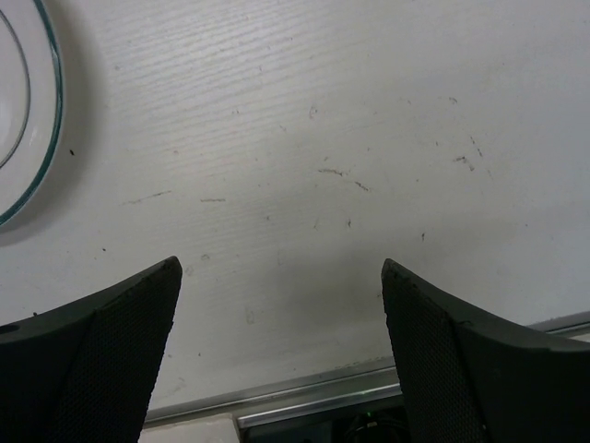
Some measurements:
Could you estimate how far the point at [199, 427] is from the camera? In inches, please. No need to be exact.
Estimated at 11 inches.

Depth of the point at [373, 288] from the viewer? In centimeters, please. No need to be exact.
Approximately 25 centimeters.

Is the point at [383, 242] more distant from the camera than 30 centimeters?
No.

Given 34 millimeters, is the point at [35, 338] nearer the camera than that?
No.

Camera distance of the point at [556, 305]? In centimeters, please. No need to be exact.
The camera is 25 centimeters from the point at [556, 305].

